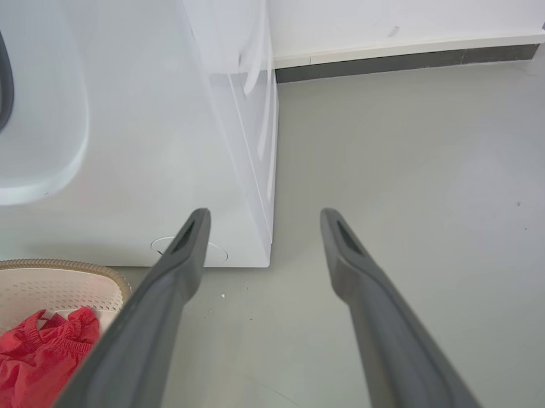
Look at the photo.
### Checking: how far is point (30, 158) from my camera right now in millimeters? Format: JSON
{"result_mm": 280}

### What's the camera's distance to point (514, 154) in millimeters? Format: JSON
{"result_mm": 564}

### Estimate depth: point (237, 275). Give it in millimeters. Format: JSON
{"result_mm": 481}

